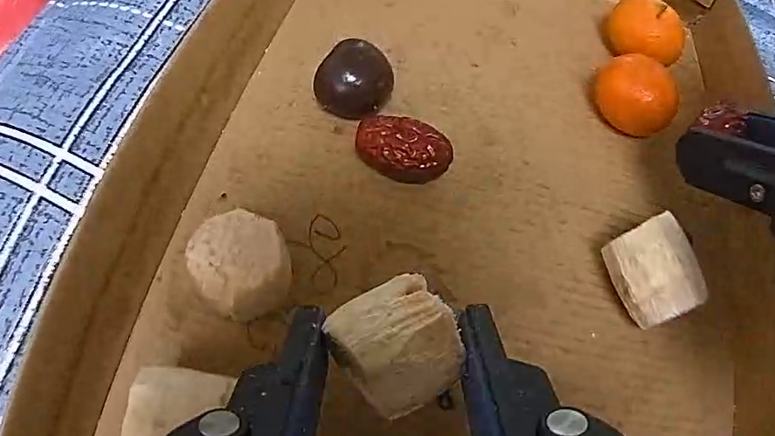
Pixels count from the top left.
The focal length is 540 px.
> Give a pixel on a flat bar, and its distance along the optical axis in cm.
I can't see the flat bar here.
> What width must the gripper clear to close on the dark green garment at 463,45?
I can't spot any dark green garment.
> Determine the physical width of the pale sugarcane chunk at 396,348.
2.5 cm.
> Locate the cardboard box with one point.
238,3
